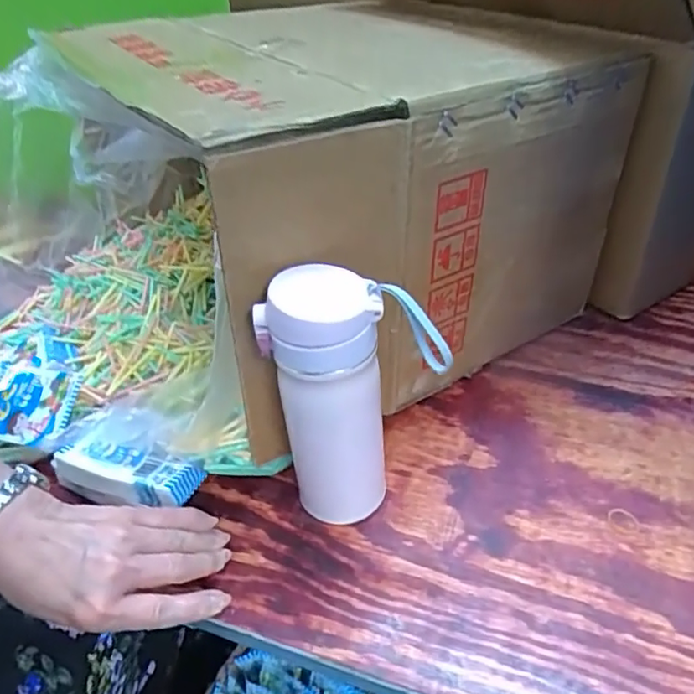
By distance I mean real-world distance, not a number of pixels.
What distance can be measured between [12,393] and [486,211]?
1.393 feet

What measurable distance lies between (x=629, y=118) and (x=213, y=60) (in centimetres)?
36.1

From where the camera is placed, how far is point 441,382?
519mm

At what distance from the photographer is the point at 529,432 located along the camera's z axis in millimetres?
506

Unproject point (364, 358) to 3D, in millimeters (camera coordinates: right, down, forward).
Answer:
(10, 7, 360)

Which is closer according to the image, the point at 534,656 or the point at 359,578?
the point at 534,656

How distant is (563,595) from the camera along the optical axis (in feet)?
1.30

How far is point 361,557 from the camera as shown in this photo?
16.73 inches

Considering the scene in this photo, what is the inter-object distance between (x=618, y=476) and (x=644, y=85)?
0.31 m

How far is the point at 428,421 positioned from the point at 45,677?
34.9 centimetres

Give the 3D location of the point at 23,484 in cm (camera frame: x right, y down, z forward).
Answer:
(-20.8, 8.9, 38.1)

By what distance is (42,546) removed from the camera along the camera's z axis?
36.0cm

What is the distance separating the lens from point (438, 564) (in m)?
0.42

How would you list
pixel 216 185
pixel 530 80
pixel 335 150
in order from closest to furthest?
pixel 216 185, pixel 335 150, pixel 530 80

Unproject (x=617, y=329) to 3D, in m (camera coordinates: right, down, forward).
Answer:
(0.274, -0.017, 0.601)

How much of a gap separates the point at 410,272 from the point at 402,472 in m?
0.17

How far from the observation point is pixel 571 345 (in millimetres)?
586

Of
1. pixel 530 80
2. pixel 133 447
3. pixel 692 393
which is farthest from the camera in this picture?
pixel 692 393

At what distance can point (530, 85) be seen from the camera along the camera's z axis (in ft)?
1.33

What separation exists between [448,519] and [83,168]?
56.5 centimetres

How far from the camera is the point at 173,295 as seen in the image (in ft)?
2.02

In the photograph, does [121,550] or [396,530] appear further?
[396,530]

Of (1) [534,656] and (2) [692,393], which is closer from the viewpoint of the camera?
(1) [534,656]
